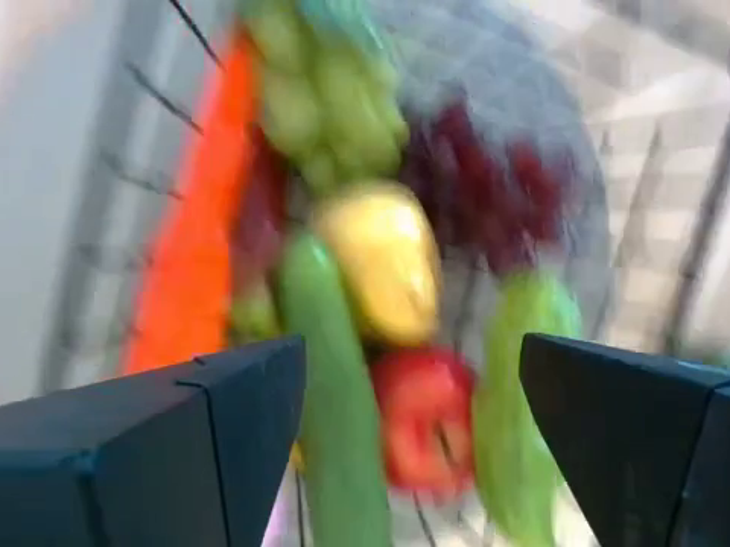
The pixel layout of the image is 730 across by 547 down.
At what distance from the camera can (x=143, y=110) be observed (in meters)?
0.254

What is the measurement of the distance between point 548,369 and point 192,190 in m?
0.139

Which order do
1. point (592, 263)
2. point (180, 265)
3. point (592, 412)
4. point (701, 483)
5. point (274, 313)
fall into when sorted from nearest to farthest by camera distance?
point (701, 483)
point (592, 412)
point (180, 265)
point (274, 313)
point (592, 263)

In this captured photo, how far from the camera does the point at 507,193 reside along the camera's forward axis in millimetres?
228

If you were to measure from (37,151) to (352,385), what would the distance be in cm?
19.5

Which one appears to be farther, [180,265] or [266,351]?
[180,265]

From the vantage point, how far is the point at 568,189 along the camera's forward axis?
233mm

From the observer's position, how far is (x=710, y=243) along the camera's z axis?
36.3cm

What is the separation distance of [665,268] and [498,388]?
0.706ft

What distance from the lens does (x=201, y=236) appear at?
183mm

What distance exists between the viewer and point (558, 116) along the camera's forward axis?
1.038ft

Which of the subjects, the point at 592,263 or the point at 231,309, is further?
the point at 592,263

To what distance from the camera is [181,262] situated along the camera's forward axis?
0.180 m

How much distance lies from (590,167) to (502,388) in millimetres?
187

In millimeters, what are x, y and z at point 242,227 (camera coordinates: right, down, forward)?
(-53, -20, 214)

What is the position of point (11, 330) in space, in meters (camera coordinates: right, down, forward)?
(-0.179, 0.029, 0.246)

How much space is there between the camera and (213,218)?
18.5 cm

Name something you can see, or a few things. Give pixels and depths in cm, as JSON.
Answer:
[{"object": "produce", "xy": [385, 259], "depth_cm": 21.5}]
